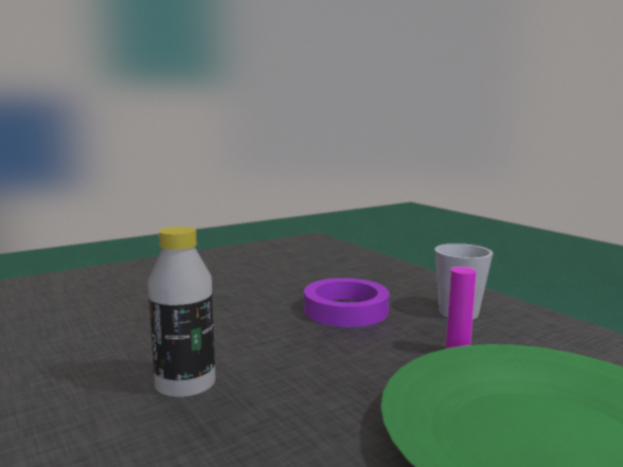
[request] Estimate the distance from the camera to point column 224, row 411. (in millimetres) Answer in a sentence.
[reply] The depth is 436 millimetres.
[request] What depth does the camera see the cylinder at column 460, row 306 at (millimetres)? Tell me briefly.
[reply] About 518 millimetres.
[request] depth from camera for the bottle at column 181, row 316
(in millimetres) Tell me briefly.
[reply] Estimated at 441 millimetres.
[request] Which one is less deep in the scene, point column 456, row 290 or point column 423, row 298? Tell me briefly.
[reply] Looks like point column 456, row 290.
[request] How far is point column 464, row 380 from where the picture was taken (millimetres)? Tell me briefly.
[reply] Around 466 millimetres.
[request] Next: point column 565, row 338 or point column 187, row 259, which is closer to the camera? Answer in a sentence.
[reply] The closer one is point column 187, row 259.
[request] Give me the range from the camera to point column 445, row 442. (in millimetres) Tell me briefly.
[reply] 387 millimetres, roughly.
